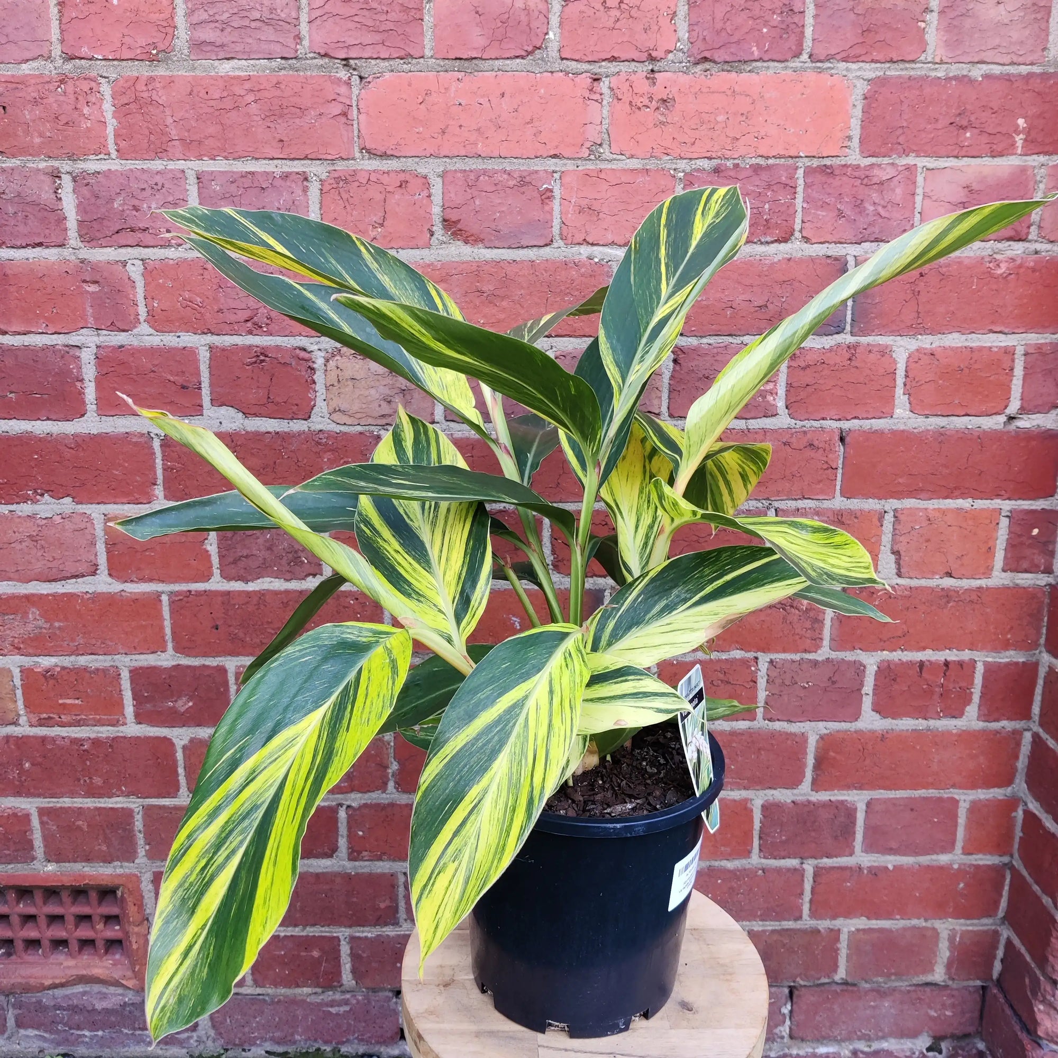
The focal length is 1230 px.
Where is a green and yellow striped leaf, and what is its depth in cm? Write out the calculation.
Position in the image: (261, 808)
Opposite edges: (150, 1030), (356, 624)
Size in the image = √((356 − 150)² + (1030 − 624)²) = 455 px
Actual size ≈ 30.9 cm
Depth = focal length × actual size / size in the image = 1230 × 30.9 / 455 = 83.5 cm
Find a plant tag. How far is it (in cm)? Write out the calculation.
Position in the image: (697, 740)
Opposite edges: (689, 673), (710, 831)
Size in the image = √((710 − 689)² + (831 − 673)²) = 159 px
Actual size ≈ 13.4 cm
Depth = focal length × actual size / size in the image = 1230 × 13.4 / 159 = 103.7 cm
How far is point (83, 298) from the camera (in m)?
1.272
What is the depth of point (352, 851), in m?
1.425
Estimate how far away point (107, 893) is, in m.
1.454
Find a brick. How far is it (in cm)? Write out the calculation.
Position in the image: (234, 116)
Opposite edges: (115, 116), (350, 116)
Size in the image = 350 − 115 = 235 px
Actual size ≈ 23.5 cm
Depth = focal length × actual size / size in the image = 1230 × 23.5 / 235 = 123.0 cm
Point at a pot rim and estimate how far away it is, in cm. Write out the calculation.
Position in the image: (645, 820)
Opposite edges: (535, 828), (721, 786)
Size in the image = √((721 − 535)² + (828 − 786)²) = 191 px
Actual size ≈ 15.2 cm
Depth = focal length × actual size / size in the image = 1230 × 15.2 / 191 = 97.9 cm
